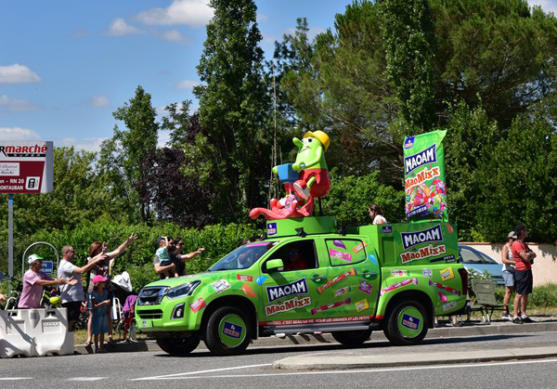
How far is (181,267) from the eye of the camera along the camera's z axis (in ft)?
61.1

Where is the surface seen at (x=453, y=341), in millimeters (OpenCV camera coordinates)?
(3023, 2534, 17340)

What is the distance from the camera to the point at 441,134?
1825 cm

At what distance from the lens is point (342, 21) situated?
52673mm

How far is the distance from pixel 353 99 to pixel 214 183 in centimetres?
814

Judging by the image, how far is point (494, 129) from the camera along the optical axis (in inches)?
1779

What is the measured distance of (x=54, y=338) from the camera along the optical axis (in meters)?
16.5

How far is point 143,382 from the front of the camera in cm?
1168

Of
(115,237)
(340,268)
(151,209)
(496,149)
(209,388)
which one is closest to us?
(209,388)

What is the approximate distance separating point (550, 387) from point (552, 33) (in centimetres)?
3875

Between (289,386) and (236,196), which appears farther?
(236,196)

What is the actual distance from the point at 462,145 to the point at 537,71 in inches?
197

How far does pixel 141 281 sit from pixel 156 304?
8019mm

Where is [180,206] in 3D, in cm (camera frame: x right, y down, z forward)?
(-543, 67, 5562)

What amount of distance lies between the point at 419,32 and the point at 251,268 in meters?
31.3

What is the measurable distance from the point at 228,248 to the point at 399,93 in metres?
14.2

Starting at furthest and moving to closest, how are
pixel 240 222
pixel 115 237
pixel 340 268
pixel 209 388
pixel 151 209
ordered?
pixel 151 209
pixel 240 222
pixel 115 237
pixel 340 268
pixel 209 388

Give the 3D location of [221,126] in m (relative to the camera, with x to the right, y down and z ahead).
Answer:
(-2.80, -3.33, 49.24)

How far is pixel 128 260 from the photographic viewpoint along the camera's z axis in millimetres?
34871

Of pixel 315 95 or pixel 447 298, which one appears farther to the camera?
pixel 315 95

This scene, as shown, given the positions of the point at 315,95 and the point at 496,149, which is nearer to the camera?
the point at 496,149

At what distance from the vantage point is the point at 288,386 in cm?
1095

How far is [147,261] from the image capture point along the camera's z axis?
114ft
